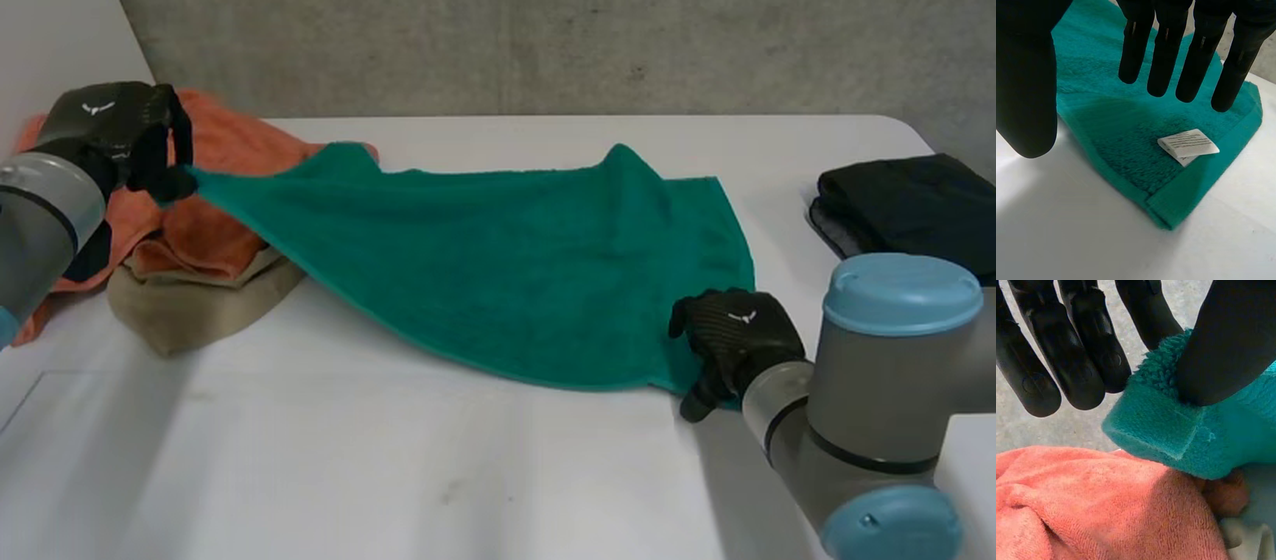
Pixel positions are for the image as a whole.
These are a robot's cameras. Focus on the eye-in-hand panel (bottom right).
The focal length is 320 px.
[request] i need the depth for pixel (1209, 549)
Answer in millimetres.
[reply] 217 millimetres
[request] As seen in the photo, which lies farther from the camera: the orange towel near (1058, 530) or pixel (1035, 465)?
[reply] pixel (1035, 465)
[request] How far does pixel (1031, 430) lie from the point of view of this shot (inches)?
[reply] 22.4 inches
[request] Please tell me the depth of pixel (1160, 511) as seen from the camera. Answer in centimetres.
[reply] 25.6 centimetres
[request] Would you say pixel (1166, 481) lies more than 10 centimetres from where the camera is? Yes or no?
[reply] yes
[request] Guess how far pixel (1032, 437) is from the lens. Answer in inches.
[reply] 22.5 inches
